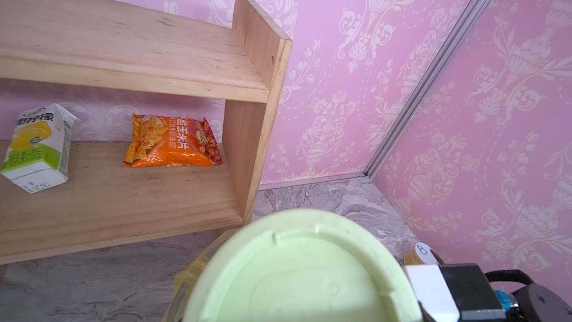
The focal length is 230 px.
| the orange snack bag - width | 9 centimeters |
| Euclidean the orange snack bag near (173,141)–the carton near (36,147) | 16 centimeters |
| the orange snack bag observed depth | 40 centimeters |
